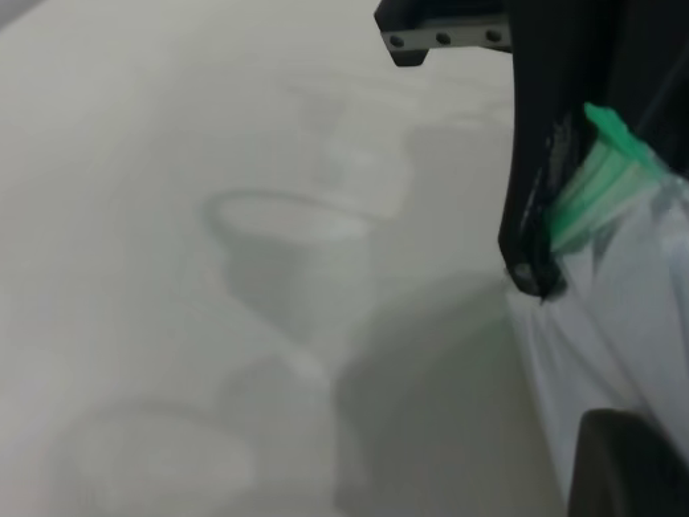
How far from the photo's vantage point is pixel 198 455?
242 mm

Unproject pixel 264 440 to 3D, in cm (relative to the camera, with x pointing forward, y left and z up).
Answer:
(24.8, 2.5, -5.6)

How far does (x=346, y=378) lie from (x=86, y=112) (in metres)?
0.168

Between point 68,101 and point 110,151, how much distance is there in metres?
0.037

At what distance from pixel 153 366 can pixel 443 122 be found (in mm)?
158

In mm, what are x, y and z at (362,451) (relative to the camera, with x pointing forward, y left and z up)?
(243, -5, -58)

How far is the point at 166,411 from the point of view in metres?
0.251

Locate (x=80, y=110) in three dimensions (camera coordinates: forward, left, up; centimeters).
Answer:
(34.2, 11.0, 6.2)

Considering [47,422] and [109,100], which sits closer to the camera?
[47,422]

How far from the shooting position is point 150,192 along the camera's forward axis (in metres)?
0.317

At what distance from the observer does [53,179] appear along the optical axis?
313 mm

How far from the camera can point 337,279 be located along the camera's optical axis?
29.0 centimetres

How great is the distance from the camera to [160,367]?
26.3cm

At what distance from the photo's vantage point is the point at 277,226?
1.009ft

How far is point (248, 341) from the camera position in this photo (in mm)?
272

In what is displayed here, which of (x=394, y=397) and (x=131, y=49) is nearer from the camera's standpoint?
(x=394, y=397)

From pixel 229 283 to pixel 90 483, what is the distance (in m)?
0.087

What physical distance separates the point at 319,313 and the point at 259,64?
0.143 m

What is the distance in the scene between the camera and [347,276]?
0.290 m

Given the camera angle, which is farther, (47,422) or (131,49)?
(131,49)

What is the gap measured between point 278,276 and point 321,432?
0.066 meters
